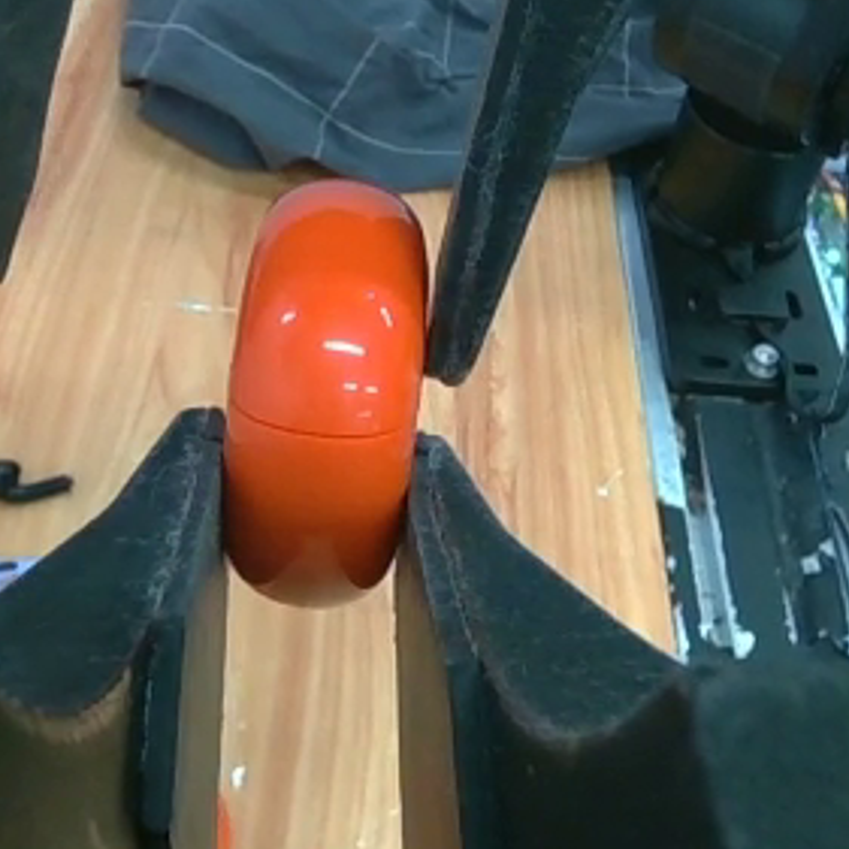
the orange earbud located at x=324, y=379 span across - 1.9 centimetres.
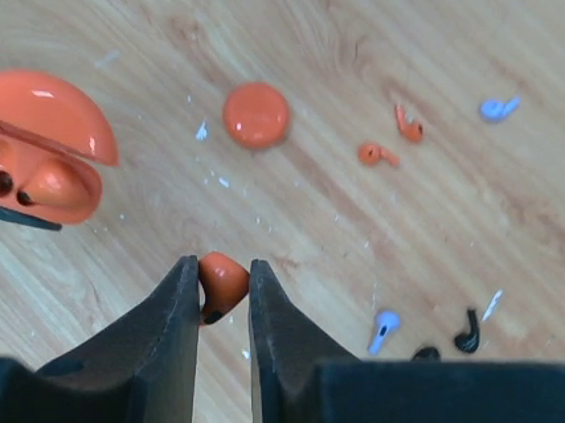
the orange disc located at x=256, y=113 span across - 4.7 centimetres.
